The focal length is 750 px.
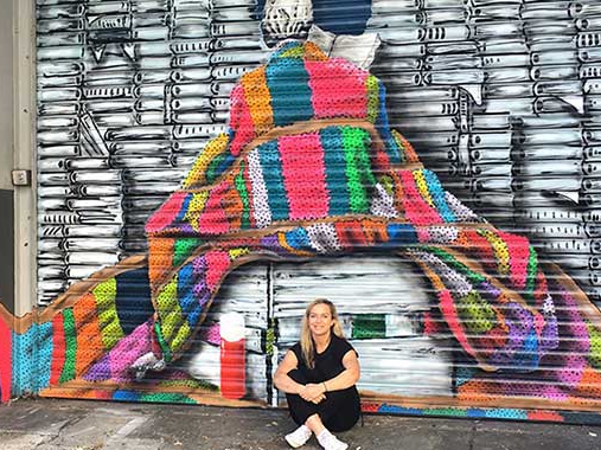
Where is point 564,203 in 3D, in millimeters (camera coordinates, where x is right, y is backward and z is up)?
(1751, -5005, 145)

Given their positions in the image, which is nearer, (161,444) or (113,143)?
(161,444)

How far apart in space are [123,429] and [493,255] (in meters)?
2.77

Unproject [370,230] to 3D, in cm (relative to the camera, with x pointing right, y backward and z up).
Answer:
(49, -525, -4)

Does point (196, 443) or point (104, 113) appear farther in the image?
point (104, 113)

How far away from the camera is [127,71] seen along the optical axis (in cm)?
561

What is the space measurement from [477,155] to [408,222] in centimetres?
64

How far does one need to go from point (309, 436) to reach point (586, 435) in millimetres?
1771

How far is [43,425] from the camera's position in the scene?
5.13 m

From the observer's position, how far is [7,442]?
4795 millimetres

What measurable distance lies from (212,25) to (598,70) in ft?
8.81

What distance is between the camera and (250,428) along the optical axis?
16.6 feet

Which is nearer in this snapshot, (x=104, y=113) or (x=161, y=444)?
(x=161, y=444)

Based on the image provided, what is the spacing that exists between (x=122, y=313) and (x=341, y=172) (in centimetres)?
196

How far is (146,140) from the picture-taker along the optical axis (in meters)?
5.58

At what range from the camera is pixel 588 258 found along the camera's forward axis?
4978 millimetres

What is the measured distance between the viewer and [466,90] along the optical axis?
5136 mm

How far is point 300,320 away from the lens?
5369mm

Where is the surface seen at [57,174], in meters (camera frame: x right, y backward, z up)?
(-1.88, -5.73, 0.39)

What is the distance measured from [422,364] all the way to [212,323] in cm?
153

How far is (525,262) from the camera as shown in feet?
16.6
